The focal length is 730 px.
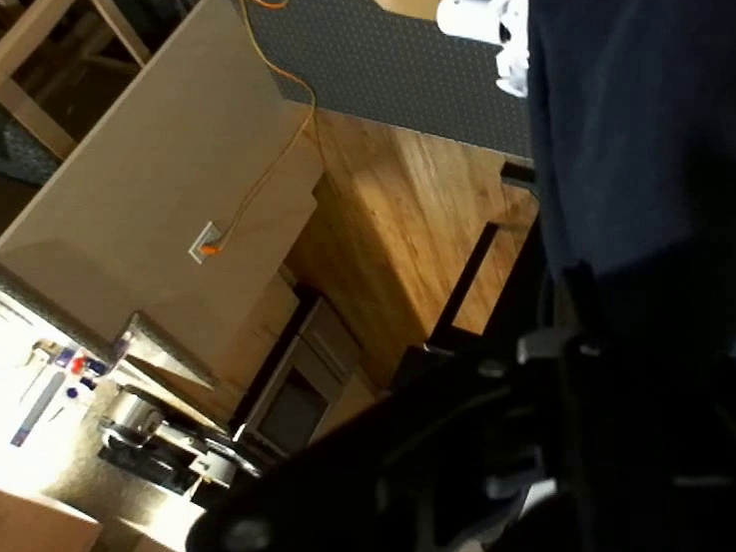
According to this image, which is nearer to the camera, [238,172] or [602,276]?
[602,276]

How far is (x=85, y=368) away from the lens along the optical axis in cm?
219.9

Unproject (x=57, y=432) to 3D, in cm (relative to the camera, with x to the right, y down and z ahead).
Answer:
(-134.4, 68.6, 348.5)

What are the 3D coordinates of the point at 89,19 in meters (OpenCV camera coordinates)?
(-0.834, -0.782, 2.348)

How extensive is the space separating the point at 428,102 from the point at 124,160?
0.79 meters

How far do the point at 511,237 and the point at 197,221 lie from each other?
0.99 m

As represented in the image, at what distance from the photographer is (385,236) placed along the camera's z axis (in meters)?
2.88

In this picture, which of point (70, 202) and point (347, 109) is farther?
point (347, 109)

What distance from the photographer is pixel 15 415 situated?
2.27m

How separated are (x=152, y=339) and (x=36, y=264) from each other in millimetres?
476

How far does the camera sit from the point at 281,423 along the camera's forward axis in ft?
12.85

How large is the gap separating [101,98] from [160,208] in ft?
1.75

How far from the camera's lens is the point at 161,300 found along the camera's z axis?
7.143 feet

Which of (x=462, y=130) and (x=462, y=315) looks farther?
(x=462, y=315)

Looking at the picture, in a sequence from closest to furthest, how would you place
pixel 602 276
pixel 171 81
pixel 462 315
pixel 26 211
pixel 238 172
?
1. pixel 602 276
2. pixel 26 211
3. pixel 171 81
4. pixel 238 172
5. pixel 462 315

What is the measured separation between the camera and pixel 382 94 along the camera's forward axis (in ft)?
6.78

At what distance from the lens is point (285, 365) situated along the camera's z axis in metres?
3.79

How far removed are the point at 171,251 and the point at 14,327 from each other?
19.34 inches

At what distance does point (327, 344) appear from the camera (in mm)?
4063

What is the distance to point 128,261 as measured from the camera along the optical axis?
2019 mm

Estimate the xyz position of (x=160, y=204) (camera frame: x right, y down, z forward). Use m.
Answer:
(-0.546, -0.195, 2.058)

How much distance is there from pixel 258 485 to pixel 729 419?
64mm

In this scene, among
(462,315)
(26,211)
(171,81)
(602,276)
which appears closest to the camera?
(602,276)
